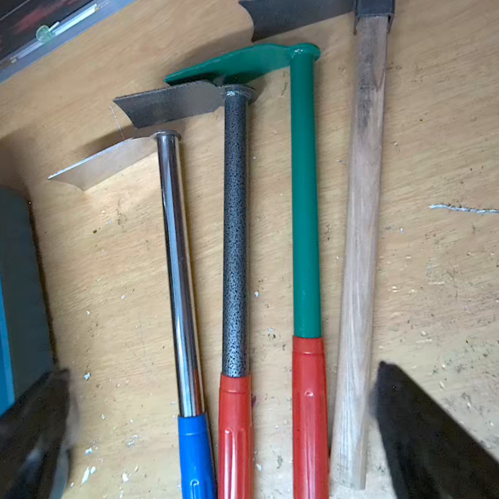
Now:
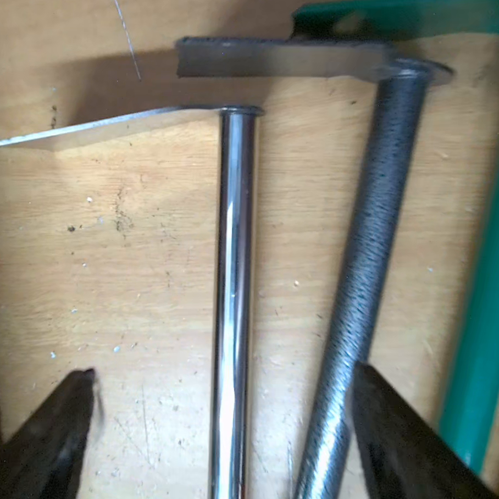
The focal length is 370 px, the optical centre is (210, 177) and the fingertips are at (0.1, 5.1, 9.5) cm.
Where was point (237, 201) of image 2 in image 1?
[168, 179]
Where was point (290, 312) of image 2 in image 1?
[214, 242]
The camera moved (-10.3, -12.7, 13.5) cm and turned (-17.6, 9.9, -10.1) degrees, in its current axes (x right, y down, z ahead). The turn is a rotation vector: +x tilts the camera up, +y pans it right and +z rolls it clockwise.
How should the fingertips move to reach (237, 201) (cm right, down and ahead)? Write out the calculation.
Same point in image 1: (168, 179)
Lens distortion: small
Without the rotation = (168, 179) rotated by (17.6, -9.9, 10.1) degrees = (108, 46)
Parallax in y = 46 - 201 = -155 px
Pixels from centre = 46 - 177 = -131 px
Depth = (focal length * move down - pixels from centre * move ahead) / parallax = (370 * (-12.7) - (-131) * 13.5) / (-155) = (-4699 - (-1768.5)) / (-155) = -2930.5 / (-155) = 18.9 cm
Right of the camera = (x - centre x) * depth / focal length = (237 - 210) * 18.9 / 370 = 1.4 cm
Down from the camera = (y - centre y) * depth / focal length = (201 - 177) * 18.9 / 370 = 1.2 cm
From the fingertips = (right, down, depth) - fingertips = (1.4, 1.2, 18.9) - (0.1, 5.1, 9.5) = (1.3, -3.9, 9.4) cm
Between the fingers? no
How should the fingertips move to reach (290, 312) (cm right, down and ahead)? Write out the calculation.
Same point in image 1: (214, 242)
Lens distortion: small
Without the rotation = (214, 242) rotated by (17.6, -9.9, 10.1) degrees = (148, 122)
Parallax in y = 122 - 312 = -190 px
Pixels from centre = 122 - 177 = -55 px
Depth = (focal length * move down - pixels from centre * move ahead) / parallax = (370 * (-12.7) - (-55) * 13.5) / (-190) = (-4699 - (-742.5)) / (-190) = -3956.5 / (-190) = 20.8 cm
Right of the camera ~ 4.5 cm
Down from the camera ~ 7.1 cm
From the fingertips = (right, down, depth) - fingertips = (4.5, 7.1, 20.8) - (0.1, 5.1, 9.5) = (4.4, 2.0, 11.3) cm
Between the fingers? no
